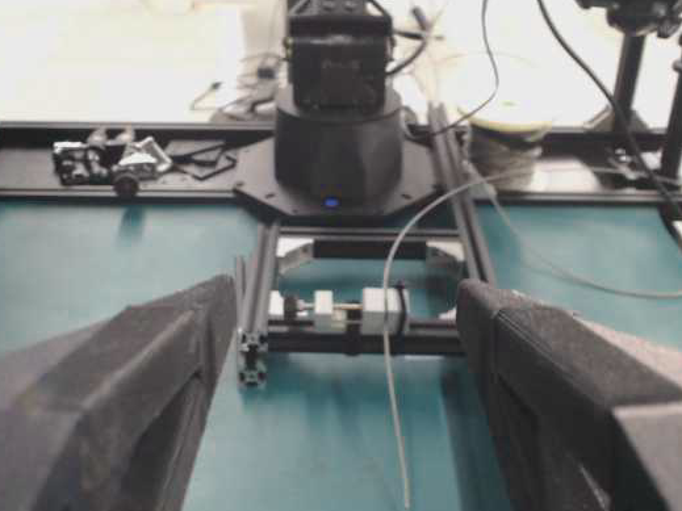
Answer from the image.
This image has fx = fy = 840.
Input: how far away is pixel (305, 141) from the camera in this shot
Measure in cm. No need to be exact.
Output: 74 centimeters
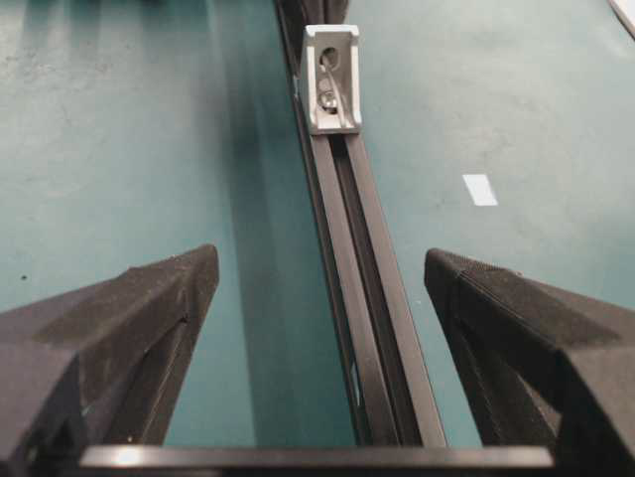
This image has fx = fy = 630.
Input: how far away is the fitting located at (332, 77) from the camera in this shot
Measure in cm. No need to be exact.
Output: 23 centimeters
